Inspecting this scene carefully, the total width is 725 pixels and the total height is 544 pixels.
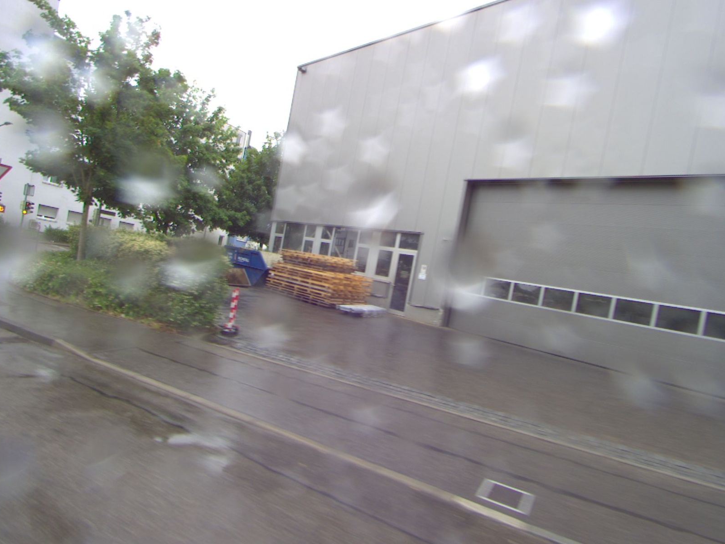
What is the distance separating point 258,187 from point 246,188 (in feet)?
5.26

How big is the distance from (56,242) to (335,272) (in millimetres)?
34211

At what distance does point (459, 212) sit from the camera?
15.9m

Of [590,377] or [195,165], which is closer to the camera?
[590,377]

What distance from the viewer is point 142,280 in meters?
10.5

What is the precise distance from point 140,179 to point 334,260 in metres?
7.00

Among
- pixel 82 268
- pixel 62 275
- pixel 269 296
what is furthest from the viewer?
pixel 269 296

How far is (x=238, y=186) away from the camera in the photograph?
90.1ft

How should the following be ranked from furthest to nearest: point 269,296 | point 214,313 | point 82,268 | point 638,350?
point 269,296, point 638,350, point 82,268, point 214,313

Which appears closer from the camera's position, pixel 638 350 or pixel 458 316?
pixel 638 350

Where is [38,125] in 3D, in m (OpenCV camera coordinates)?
(-9.51, -4.15, 12.72)

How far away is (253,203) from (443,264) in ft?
54.1

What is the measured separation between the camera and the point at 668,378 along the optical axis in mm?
11662

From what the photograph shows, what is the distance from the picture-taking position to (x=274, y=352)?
7.81m

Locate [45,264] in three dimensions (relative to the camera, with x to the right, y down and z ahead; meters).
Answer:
(-8.43, -0.18, 11.43)

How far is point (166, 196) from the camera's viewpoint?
70.9ft

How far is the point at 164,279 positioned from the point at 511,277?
10.5m

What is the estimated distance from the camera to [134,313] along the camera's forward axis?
9.17 m

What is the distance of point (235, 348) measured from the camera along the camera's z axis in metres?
7.62

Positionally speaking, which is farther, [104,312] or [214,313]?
[104,312]

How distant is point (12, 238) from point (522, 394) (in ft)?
136

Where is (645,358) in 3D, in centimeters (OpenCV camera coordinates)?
(734, 217, 1202)

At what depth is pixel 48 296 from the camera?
33.9ft
